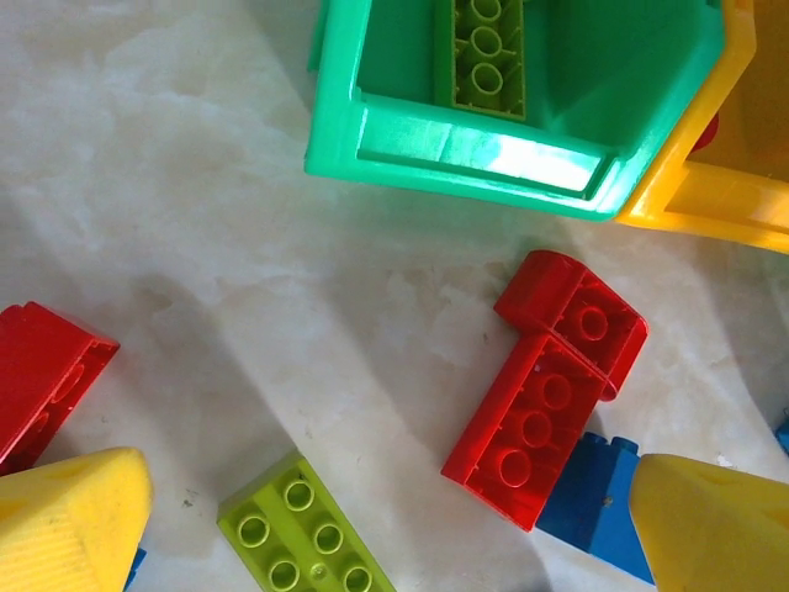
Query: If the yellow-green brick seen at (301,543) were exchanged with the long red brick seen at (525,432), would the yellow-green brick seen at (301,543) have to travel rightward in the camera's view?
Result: Yes
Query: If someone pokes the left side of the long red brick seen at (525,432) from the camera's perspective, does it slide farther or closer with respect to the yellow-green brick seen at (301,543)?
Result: Farther
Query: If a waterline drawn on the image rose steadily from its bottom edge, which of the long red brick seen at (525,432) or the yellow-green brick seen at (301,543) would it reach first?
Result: The yellow-green brick
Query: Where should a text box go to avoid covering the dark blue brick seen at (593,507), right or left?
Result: Left
